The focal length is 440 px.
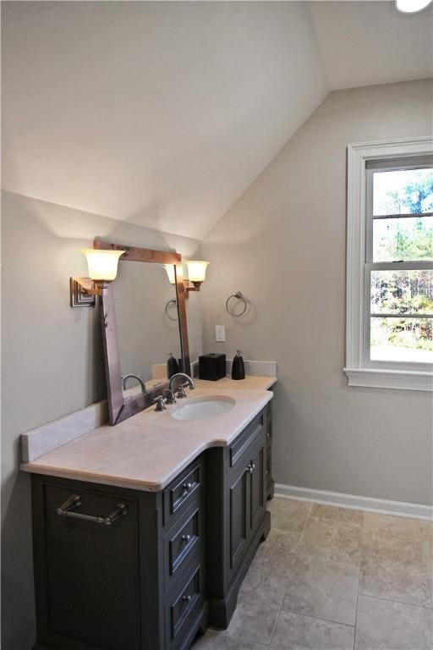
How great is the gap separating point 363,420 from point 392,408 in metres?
0.20

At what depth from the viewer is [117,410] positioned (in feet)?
6.88

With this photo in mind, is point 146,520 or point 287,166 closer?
point 146,520

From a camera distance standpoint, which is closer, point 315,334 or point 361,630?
point 361,630

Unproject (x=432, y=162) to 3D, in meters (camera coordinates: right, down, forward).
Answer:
(1.34, -1.01, 2.73)

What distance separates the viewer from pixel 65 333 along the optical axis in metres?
1.85

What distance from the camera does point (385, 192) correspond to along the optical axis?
2.85 meters

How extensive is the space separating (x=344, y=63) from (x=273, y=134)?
0.53 metres

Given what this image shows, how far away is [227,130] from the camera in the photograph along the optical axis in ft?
7.61

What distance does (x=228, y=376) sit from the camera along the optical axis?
3.15m

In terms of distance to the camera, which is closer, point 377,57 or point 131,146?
point 131,146

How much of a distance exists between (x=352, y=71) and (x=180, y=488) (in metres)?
2.47

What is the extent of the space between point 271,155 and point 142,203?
113cm

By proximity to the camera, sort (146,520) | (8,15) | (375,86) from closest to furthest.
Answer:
(8,15)
(146,520)
(375,86)

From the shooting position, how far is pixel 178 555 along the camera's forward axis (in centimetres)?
167

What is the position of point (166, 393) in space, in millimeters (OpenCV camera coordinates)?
(-281, 385, 2469)

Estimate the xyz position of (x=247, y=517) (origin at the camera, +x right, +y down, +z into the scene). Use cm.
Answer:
(16, 98, 226)

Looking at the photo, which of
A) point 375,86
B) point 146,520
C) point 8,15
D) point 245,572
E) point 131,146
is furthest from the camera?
point 375,86

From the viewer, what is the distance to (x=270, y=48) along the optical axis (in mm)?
2018

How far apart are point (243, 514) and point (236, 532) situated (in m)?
0.11

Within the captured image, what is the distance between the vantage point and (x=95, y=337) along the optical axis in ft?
6.68

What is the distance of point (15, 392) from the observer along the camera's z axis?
1585 millimetres

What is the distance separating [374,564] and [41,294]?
7.12ft
